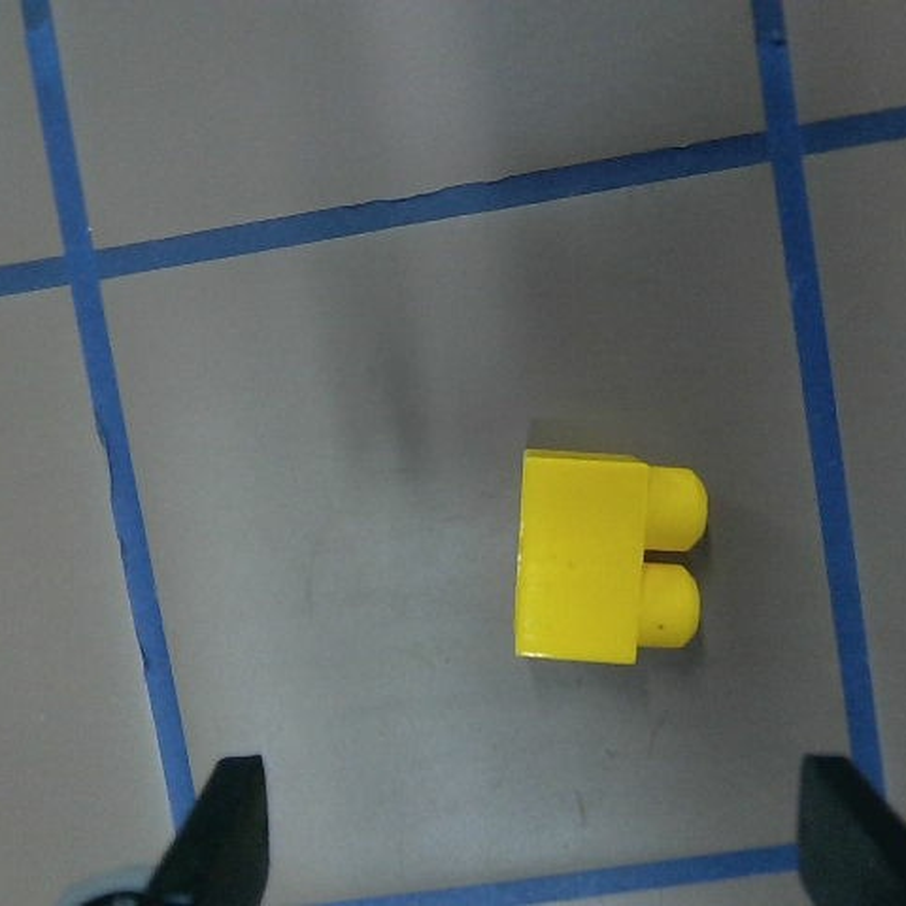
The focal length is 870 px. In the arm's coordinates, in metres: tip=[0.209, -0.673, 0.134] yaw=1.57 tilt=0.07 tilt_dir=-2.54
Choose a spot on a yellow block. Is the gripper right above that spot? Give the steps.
Yellow block: pixel (599, 510)
Going straight down, the gripper lands at: (529, 624)
Error right in the image ≈ 0.021 m
Error up in the image ≈ 0.035 m
Image right, in the arm's axes = (cos(yaw), sin(yaw)) = (cos(1.57), sin(1.57)) = (0.001, 1.000)
Image up, in the arm's axes = (-sin(yaw), cos(yaw)) = (-1.000, 0.001)
Move = error right × image right + error up × image up = 0.021 × (0.001, 1.000) + 0.035 × (-1.000, 0.001) = (-0.035, 0.021) m
Target = tip + move = (0.209, -0.673) + (-0.035, 0.021) = (0.174, -0.652) m
Length of the move = √((-0.035)² + 0.021²) = 0.041 m
Lined up (within 0.02 m)? 0.041 ≥ 0.02, so no
